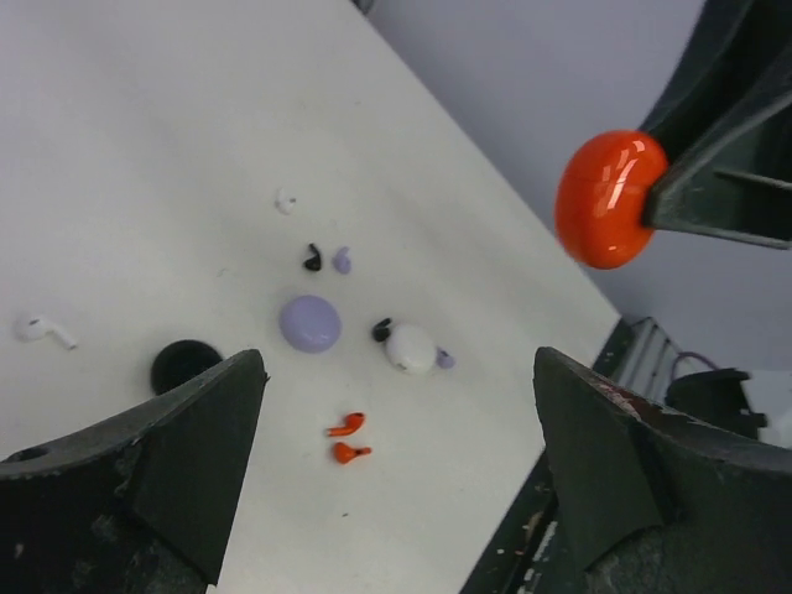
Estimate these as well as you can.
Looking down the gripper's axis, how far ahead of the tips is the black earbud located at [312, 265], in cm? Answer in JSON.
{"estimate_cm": 21.8}
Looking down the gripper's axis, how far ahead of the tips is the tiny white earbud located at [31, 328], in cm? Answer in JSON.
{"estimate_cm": 8.9}
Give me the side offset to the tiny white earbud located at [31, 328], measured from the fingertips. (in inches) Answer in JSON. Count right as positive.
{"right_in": -8.7}
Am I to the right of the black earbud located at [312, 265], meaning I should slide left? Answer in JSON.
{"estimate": true}
